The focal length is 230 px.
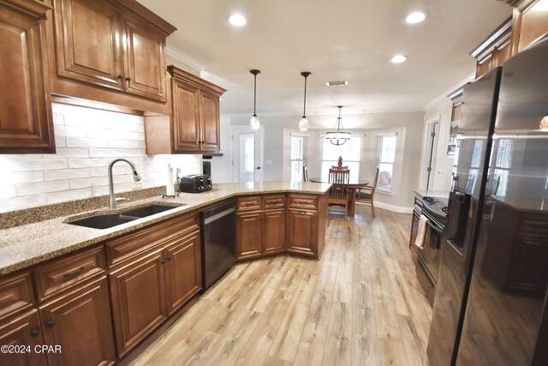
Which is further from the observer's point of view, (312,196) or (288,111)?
(288,111)

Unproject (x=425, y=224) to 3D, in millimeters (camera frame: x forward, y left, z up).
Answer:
(2406, -1571, -425)

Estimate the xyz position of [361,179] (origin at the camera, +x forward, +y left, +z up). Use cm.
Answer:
(632, -238, 9)

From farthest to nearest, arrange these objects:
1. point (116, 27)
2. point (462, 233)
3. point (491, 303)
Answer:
point (116, 27) > point (462, 233) > point (491, 303)

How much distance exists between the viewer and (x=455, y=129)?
3.22 metres

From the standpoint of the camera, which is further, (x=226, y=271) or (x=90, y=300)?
(x=226, y=271)

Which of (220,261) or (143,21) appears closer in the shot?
(143,21)

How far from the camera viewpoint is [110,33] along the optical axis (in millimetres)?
1614

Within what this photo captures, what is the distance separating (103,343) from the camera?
136 centimetres

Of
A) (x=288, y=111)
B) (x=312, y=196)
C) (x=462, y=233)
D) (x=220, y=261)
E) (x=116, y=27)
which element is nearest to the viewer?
(x=462, y=233)

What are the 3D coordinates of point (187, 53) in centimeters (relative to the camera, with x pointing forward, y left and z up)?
(261, 96, 145)

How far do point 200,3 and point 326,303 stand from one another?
106 inches

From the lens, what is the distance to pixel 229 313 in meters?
2.01

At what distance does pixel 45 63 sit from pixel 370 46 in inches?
99.4

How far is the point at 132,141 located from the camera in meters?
2.20

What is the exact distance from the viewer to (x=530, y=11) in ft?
3.83

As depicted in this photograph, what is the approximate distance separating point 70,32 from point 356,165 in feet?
19.8

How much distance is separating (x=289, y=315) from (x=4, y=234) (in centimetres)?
198

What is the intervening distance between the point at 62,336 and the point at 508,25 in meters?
3.06

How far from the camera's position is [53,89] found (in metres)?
1.33

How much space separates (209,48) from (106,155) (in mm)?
1479

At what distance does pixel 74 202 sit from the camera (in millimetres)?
1742

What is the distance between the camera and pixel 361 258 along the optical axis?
10.2 ft
